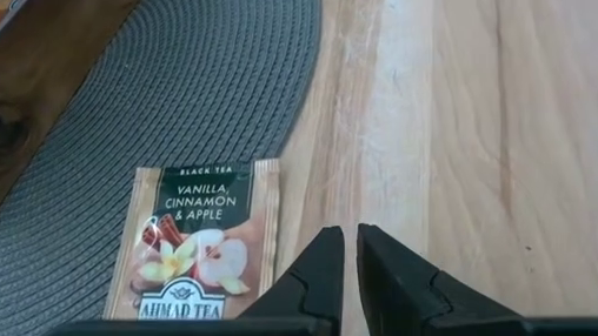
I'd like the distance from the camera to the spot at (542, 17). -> 155 mm
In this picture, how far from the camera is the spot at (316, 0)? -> 208 mm
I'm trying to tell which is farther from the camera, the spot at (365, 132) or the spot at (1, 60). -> The spot at (1, 60)
